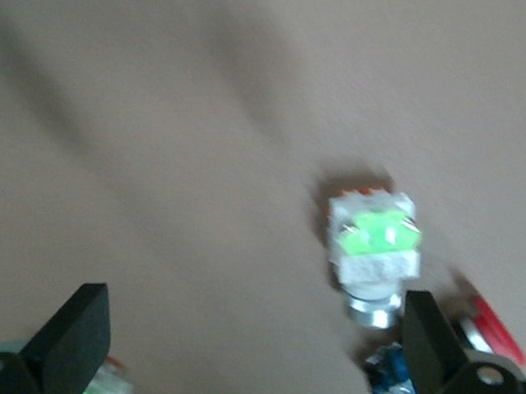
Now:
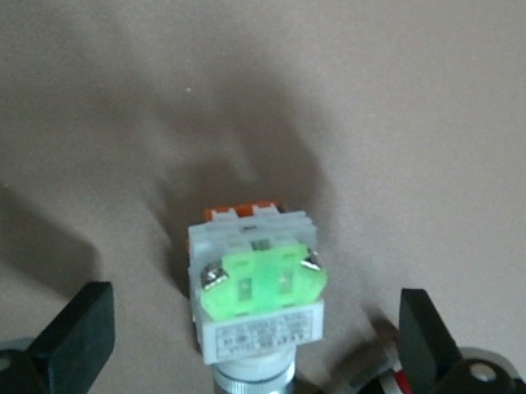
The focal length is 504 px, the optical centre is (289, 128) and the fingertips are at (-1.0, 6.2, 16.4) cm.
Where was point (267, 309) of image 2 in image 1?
[380, 251]
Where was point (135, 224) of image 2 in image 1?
[295, 197]
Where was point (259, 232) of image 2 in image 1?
[375, 203]
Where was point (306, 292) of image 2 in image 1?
[404, 242]
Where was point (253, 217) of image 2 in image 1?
[370, 195]
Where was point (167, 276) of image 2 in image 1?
[314, 233]
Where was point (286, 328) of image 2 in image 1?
[392, 265]
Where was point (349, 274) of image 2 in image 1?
[437, 241]
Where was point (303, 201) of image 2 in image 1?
[404, 187]
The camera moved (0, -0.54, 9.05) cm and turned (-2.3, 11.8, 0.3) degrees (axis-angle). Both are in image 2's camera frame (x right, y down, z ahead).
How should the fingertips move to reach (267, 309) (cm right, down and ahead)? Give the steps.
Same point in image 1: (380, 251)
Lens distortion: small
With the camera's turn undone = (380, 251) rotated by (2.3, -11.8, -0.3) degrees = (275, 228)
Parallax in y = 228 − 309 = -81 px
Pixels from centre = 228 − 128 = 100 px
Depth = (focal length × move down − pixels from centre × move ahead) / parallax = (504 × (-0.54) − 100 × 9.05) / (-81) = (-272.16 − 905) / (-81) = -1177.16 / (-81) = 14.5 cm
Right of the camera = (x − centre x) × depth / focal length = (267 − 289) × 14.5 / 504 = -0.6 cm
Down from the camera = (y − centre y) × depth / focal length = (309 − 128) × 14.5 / 504 = 5.2 cm
Offset = (right, down, depth) − fingertips = (-0.6, 5.2, 14.5) − (-1.0, 6.2, 16.4) = (0.4, -1.0, -1.9) cm
Between the fingers? maybe
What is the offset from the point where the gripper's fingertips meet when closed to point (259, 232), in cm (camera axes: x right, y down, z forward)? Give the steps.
Same point in image 1: (375, 203)
Lens distortion: small
With the camera's turn undone = (375, 203) rotated by (2.3, -11.8, -0.3) degrees = (271, 181)
Parallax in y = 181 − 232 = -51 px
Pixels from centre = 181 − 128 = 53 px
Depth = (focal length × move down − pixels from centre × move ahead) / parallax = (504 × (-0.54) − 53 × 9.05) / (-51) = (-272.16 − 479.65) / (-51) = -751.81 / (-51) = 14.7 cm
Right of the camera = (x − centre x) × depth / focal length = (259 − 289) × 14.7 / 504 = -0.9 cm
Down from the camera = (y − centre y) × depth / focal length = (232 − 128) × 14.7 / 504 = 3.0 cm
Offset = (right, down, depth) − fingertips = (-0.9, 3.0, 14.7) − (-1.0, 6.2, 16.4) = (0.1, -3.2, -1.7) cm
Between the fingers? no
